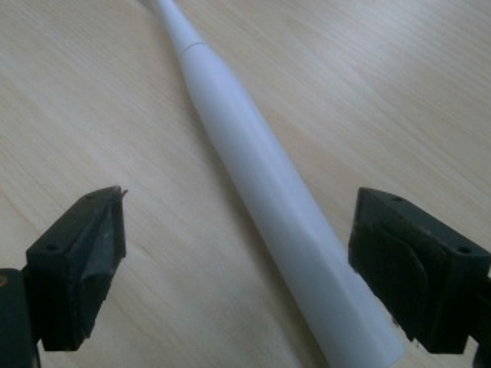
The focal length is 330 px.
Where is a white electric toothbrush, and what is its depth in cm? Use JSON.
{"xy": [352, 328], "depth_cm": 10.5}
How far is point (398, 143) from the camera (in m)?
0.177
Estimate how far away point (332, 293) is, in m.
0.108
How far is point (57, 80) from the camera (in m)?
0.163
